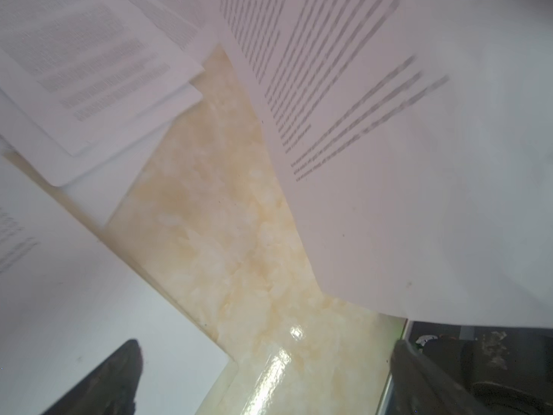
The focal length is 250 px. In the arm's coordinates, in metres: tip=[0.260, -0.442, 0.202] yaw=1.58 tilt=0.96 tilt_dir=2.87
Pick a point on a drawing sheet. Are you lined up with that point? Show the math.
Drawing sheet: at (27, 301)
Spot straight below the gripper: (192, 345)
Offset right in the picture ≈ -0.141 m
Offset up in the picture ≈ 0.032 m
Picture right, in the arm's axes = (cos(yaw), sin(yaw)) = (cos(1.58), sin(1.58)) = (-0.009, 1.000)
Picture up, in the arm's axes = (-sin(yaw), cos(yaw)) = (-1.000, -0.009)
Move = offset right × picture right + offset up × picture up = -0.141 × (-0.009, 1.000) + 0.032 × (-1.000, -0.009) = (-0.031, -0.141) m
New position = tip + move = (0.260, -0.442) + (-0.031, -0.141) = (0.229, -0.583) m
Length of the move = √((-0.031)² + (-0.141)²) = 0.144 m
Lined up (within 0.02 m)? 0.144 ≥ 0.02, so no
